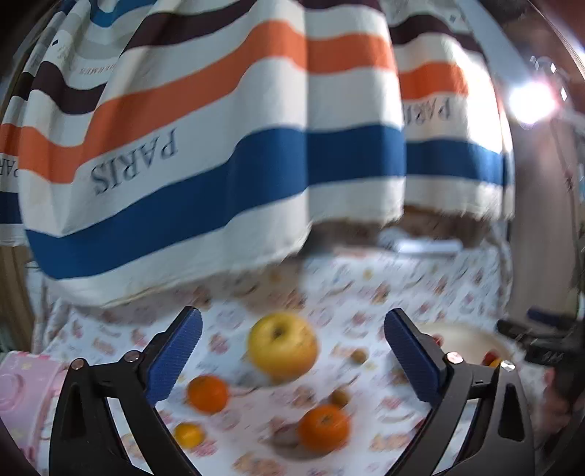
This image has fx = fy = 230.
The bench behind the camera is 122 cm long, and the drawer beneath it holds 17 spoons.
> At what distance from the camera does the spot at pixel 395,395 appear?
0.209 metres
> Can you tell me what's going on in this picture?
A gripper's two dark fingers reach toward several fruits scattered on a patterned tablecloth, with a large striped cloth hanging above and a pale dish off to the right.
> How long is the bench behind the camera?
122 cm
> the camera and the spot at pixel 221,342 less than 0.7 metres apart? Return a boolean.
true
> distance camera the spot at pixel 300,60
0.190 metres
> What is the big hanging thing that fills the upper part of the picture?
A striped cloth
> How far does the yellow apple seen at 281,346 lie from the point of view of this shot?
0.233 metres
